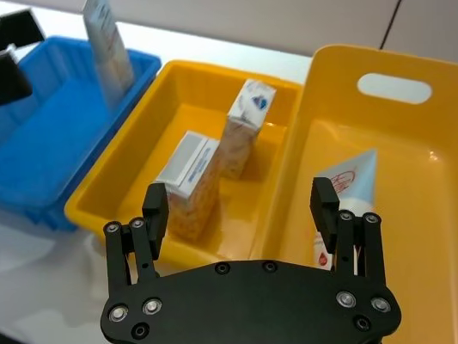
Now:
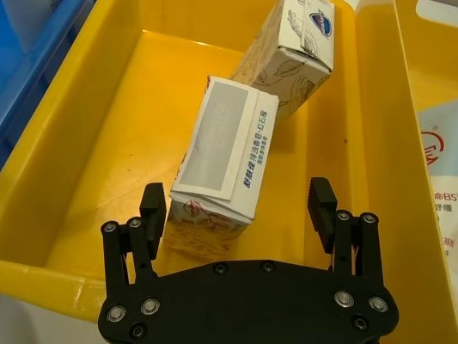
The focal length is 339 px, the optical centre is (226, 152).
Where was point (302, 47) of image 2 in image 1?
[241, 115]
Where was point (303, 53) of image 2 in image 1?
[242, 119]
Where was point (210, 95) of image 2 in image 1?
[183, 140]
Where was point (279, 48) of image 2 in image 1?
[228, 116]
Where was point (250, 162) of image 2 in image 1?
[194, 171]
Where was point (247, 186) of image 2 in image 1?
[190, 181]
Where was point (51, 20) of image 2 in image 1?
[122, 100]
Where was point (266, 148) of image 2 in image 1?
[205, 166]
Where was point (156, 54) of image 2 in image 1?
[186, 117]
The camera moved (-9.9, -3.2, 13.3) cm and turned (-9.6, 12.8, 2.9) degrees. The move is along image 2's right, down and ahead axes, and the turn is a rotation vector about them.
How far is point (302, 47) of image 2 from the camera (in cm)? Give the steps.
Match in image 1: (241, 115)
Lens distortion: small
With the camera's turn undone = (241, 115) rotated by (9.6, -12.8, -2.9) degrees = (160, 56)
Parallax in x = 160 − 302 = -142 px
Pixels from centre = 160 − 226 = -66 px
Depth = (focal length × move right − pixels from centre × move ahead) / parallax = (339 × (-9.9) − (-66) × 13.3) / (-142) = (-3356.1 − (-877.8)) / (-142) = -2478.3 / (-142) = 17.5 cm
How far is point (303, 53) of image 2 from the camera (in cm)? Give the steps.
Match in image 1: (242, 119)
Lens distortion: small
With the camera's turn undone = (242, 119) rotated by (9.6, -12.8, -2.9) degrees = (161, 60)
Parallax in x = 161 − 303 = -142 px
Pixels from centre = 161 − 226 = -65 px
Depth = (focal length × move right − pixels from centre × move ahead) / parallax = (339 × (-9.9) − (-65) × 13.3) / (-142) = (-3356.1 − (-864.5)) / (-142) = -2491.6 / (-142) = 17.5 cm
